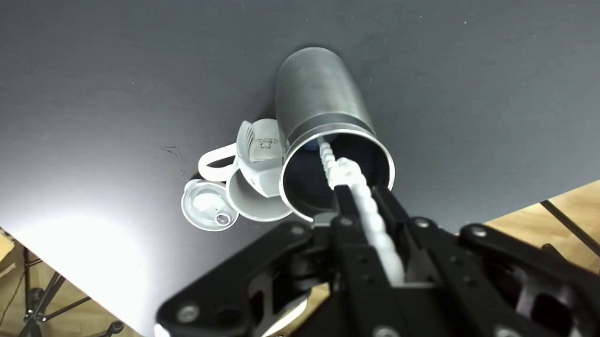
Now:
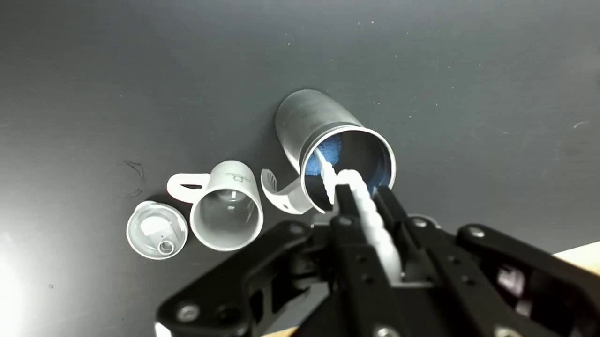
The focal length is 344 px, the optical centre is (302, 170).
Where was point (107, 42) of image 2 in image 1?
[100, 30]
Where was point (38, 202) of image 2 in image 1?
[101, 197]
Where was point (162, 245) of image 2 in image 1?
[219, 217]
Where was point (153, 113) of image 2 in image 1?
[171, 93]
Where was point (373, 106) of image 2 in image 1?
[411, 23]
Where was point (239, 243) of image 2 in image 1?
[280, 214]
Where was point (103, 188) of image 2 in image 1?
[150, 175]
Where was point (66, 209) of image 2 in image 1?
[126, 200]
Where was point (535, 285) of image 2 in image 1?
on the gripper
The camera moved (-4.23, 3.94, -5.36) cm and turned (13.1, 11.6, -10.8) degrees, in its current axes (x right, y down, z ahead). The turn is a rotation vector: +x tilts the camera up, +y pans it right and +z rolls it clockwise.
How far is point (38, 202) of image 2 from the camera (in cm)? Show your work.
Same point in image 1: (101, 197)
Lens distortion: small
With the camera's turn undone = (101, 197) rotated by (-13.1, -11.6, 10.8) degrees = (-27, 236)
Shift in x = -27 - 38 = -65 px
Pixels from centre = -27 - 302 = -329 px
Depth = (focal length * move right - pixels from centre * move ahead) / shift = (344 * (-4.23) - (-329) * (-5.36)) / (-65) = (-1455.12 - 1763.44) / (-65) = -3218.56 / (-65) = 49.5 cm
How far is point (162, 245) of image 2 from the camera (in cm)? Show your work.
Same point in image 1: (219, 217)
Lens distortion: small
With the camera's turn undone = (219, 217) rotated by (-13.1, -11.6, 10.8) degrees = (116, 282)
Shift in x = 116 - 162 = -46 px
Pixels from centre = 116 - 302 = -186 px
Depth = (focal length * move right - pixels from centre * move ahead) / shift = (344 * (-4.23) - (-186) * (-5.36)) / (-46) = (-1455.12 - 996.96) / (-46) = -2452.08 / (-46) = 53.3 cm
